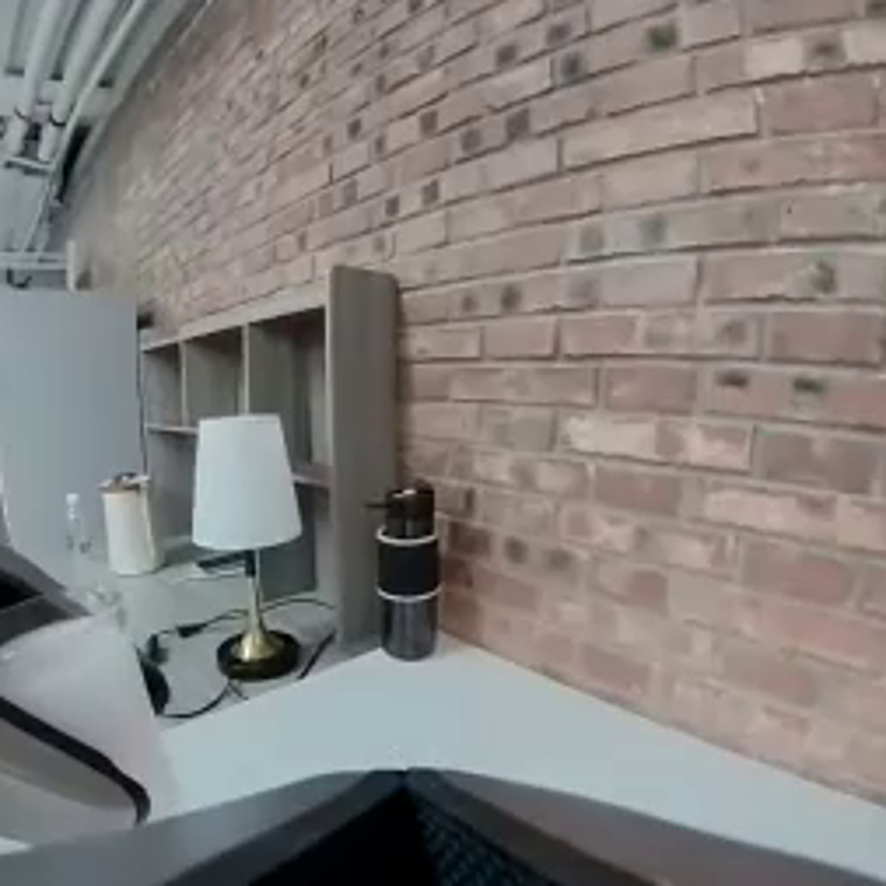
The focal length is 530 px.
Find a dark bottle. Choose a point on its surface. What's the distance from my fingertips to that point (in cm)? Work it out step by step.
Where the fingertips would meet: pixel (369, 766), depth ≈ 10.7 cm
Dark bottle: pixel (407, 579), depth ≈ 73.4 cm
Forward = object depth - fingertip depth = 73.4 - 10.7 = 62.7 cm
Right of the fingertips ≈ 1.5 cm
Down from the fingertips ≈ 3.4 cm
Distance = sqrt(forward^2 + right^2 + down^2) = sqrt(62.7^2 + 1.5^2 + 3.4^2) = 62.8 cm
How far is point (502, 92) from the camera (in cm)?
59.8
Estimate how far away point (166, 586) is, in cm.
107.7
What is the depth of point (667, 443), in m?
0.55
